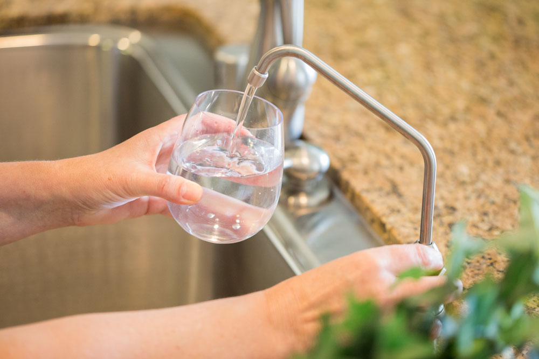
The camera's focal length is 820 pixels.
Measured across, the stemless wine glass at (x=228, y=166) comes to 3.4in.
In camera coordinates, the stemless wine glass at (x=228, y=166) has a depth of 24.7in.
